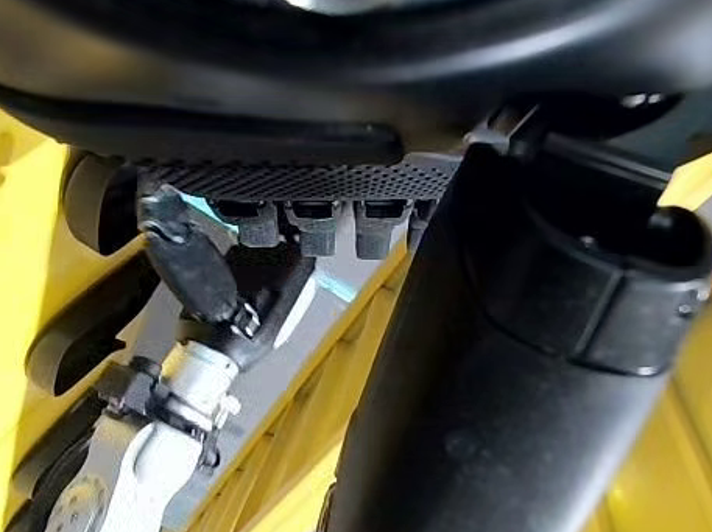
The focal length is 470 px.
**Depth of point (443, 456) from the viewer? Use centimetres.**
about 6.5 centimetres

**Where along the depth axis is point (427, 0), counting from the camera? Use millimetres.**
about 45 millimetres

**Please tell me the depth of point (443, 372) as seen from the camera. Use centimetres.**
about 6.2 centimetres

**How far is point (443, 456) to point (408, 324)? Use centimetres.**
about 1.9 centimetres

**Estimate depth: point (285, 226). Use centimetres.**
about 14.1 centimetres

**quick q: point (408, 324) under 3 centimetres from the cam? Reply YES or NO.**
NO

